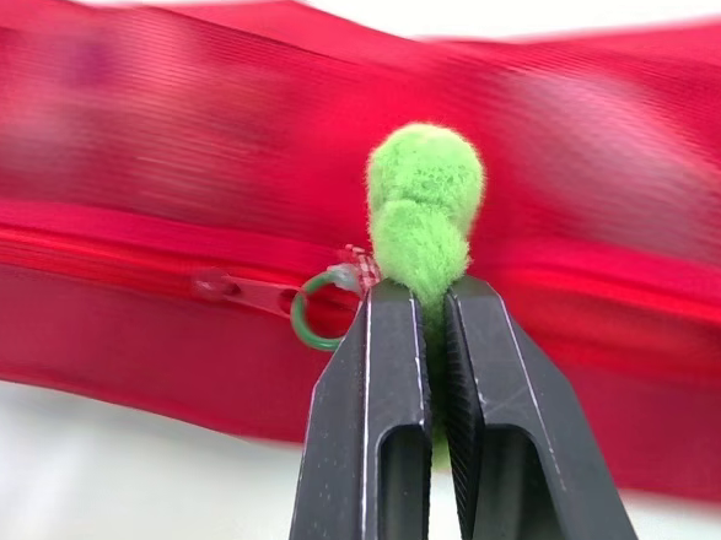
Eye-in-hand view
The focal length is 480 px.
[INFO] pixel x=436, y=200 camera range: 89 mm.
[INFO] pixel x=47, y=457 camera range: 124 mm.
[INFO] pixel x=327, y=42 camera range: 193 mm.
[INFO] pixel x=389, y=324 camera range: 71 mm.
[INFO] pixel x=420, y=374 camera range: 63 mm.
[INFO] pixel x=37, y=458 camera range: 124 mm.
